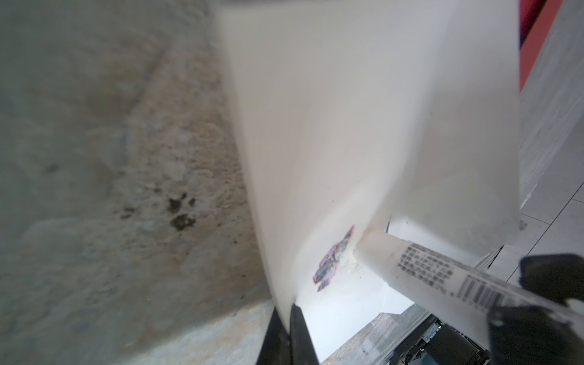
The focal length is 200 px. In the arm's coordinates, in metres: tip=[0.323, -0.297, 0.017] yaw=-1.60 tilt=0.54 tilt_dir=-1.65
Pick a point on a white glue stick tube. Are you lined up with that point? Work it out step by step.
White glue stick tube: at (457, 292)
Where the gripper would land: (271, 298)
Gap right in the image ≈ 0.056 m
Gap up in the image ≈ 0.020 m
Image right, in the arm's axes = (cos(yaw), sin(yaw)) = (cos(-1.60), sin(-1.60)) = (-0.029, -1.000)
Image up, in the arm's axes = (-sin(yaw), cos(yaw)) = (1.000, -0.029)
Move = gap right * image right + gap up * image up = 0.056 * (-0.029, -1.000) + 0.020 * (1.000, -0.029) = (0.018, -0.057) m
New position = tip + move = (0.323, -0.297) + (0.018, -0.057) = (0.341, -0.354) m
Length of the move = sqrt(0.018^2 + (-0.057)^2) = 0.060 m
Lined up (within 0.02 m)? 0.060 >= 0.02, so no
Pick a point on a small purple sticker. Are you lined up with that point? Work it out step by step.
Small purple sticker: at (327, 266)
Where the gripper would land: (271, 298)
Gap right in the image ≈ 0.031 m
Gap up in the image ≈ 0.007 m
Image right, in the arm's axes = (cos(yaw), sin(yaw)) = (cos(-1.60), sin(-1.60)) = (-0.029, -1.000)
Image up, in the arm's axes = (-sin(yaw), cos(yaw)) = (1.000, -0.029)
Move = gap right * image right + gap up * image up = 0.031 * (-0.029, -1.000) + 0.007 * (1.000, -0.029) = (0.006, -0.031) m
New position = tip + move = (0.323, -0.297) + (0.006, -0.031) = (0.329, -0.328) m
Length of the move = sqrt(0.006^2 + (-0.031)^2) = 0.032 m
Lined up (within 0.02 m)? 0.032 >= 0.02, so no
